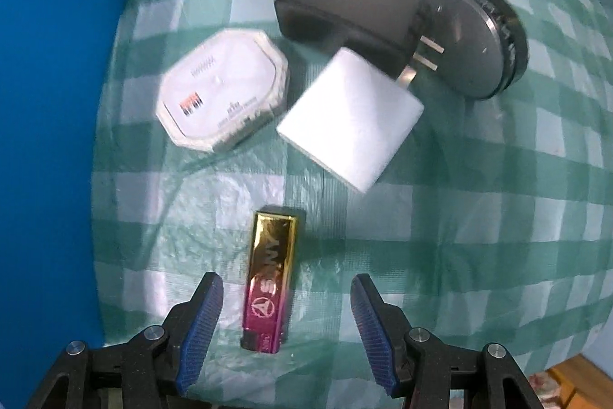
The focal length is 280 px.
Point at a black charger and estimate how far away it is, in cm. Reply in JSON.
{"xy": [347, 16], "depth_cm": 9.3}
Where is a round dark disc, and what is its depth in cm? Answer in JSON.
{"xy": [476, 40], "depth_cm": 8.4}
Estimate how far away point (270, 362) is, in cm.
15.3
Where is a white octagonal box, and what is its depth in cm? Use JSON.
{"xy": [222, 90], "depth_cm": 12.1}
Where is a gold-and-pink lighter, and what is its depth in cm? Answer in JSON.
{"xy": [272, 281], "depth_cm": 14.0}
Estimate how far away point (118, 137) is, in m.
0.149
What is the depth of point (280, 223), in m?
0.137
